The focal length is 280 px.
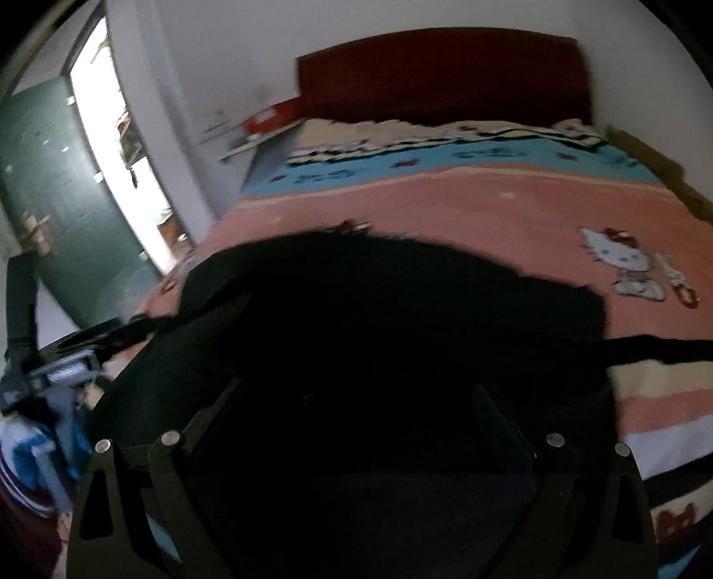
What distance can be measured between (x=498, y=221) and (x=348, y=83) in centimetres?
109.8

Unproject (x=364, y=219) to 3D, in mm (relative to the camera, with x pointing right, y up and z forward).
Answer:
(3, 167, 532)

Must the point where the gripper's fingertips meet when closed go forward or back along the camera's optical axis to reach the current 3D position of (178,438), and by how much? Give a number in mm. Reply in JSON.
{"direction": "back", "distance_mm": 63}

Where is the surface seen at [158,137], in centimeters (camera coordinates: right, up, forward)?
(-89.3, 72.6, 77.9)

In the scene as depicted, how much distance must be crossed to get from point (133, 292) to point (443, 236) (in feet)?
6.272

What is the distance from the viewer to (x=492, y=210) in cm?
46.7

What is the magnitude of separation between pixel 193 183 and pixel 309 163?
0.535 metres

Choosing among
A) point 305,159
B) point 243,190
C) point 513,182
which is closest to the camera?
point 513,182

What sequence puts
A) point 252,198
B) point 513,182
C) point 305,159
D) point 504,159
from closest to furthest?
1. point 513,182
2. point 504,159
3. point 252,198
4. point 305,159

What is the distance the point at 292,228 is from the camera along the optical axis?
1.888 ft

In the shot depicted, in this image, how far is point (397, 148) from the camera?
86.2 centimetres

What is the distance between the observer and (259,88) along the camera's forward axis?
1128mm

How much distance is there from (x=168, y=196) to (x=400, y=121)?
1.162 m

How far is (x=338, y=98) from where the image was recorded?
1055mm

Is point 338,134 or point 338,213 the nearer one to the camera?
point 338,213

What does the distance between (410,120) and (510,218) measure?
92.2cm

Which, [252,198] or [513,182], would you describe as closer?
[513,182]

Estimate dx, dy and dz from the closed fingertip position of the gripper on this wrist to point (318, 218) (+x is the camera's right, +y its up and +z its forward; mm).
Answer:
(-100, 224, 455)

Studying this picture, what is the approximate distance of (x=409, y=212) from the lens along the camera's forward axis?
0.517 meters

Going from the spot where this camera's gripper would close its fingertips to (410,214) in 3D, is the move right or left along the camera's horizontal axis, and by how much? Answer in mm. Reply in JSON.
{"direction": "right", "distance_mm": 91}

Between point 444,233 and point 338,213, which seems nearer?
point 444,233

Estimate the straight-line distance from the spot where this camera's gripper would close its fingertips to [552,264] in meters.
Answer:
0.364

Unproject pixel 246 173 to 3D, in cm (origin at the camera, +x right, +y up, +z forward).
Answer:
(-56.5, 62.7, 113.7)

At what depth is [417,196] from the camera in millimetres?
561

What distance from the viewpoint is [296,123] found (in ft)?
3.802

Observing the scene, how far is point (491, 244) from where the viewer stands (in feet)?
1.304

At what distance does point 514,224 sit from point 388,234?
231 millimetres
